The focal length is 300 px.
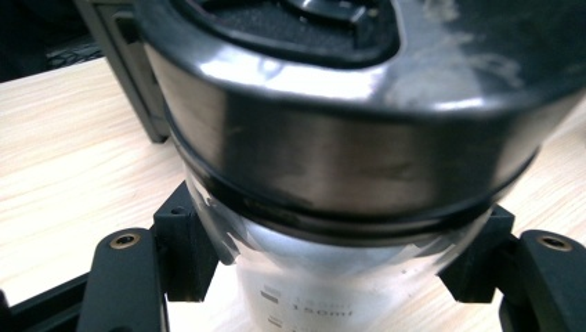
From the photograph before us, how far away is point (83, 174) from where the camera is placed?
0.791ft

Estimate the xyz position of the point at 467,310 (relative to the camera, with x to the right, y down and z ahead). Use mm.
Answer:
(109, 90, 185)

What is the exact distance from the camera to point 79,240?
0.206m

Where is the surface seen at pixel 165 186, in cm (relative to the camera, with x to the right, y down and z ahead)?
(-9.9, 1.5, 23.2)

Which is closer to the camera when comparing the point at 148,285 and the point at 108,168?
the point at 148,285

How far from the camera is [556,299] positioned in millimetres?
54

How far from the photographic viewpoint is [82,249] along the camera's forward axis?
20.1 centimetres

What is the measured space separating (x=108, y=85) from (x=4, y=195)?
14.9 cm

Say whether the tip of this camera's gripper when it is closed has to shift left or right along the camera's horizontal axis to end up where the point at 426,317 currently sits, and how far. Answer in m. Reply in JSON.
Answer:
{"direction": "right", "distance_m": 0.073}

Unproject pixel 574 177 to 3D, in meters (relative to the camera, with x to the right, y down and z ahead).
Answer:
(0.254, 0.010, 0.269)

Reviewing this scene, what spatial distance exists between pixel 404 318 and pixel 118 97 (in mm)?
326

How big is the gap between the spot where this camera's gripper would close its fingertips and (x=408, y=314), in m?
0.126

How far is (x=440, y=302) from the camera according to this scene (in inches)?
7.42

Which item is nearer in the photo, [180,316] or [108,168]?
[180,316]

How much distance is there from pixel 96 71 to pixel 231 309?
326mm

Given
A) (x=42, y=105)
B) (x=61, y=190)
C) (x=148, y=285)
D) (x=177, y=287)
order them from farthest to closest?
(x=42, y=105)
(x=61, y=190)
(x=177, y=287)
(x=148, y=285)

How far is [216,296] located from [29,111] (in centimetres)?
28.6

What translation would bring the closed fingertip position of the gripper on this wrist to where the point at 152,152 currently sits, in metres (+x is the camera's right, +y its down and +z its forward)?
(-0.129, -0.019, 0.141)

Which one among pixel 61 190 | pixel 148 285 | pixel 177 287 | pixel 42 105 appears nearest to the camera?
pixel 148 285

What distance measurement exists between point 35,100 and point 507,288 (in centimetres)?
42.0

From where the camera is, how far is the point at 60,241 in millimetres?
205

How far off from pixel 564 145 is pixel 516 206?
0.349 feet

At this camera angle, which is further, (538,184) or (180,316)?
(538,184)

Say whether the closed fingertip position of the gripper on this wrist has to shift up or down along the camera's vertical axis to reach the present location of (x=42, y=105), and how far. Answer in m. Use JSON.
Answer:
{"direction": "up", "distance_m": 0.070}

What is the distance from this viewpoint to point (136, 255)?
63mm

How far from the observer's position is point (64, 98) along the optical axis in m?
0.315

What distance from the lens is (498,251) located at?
76 millimetres
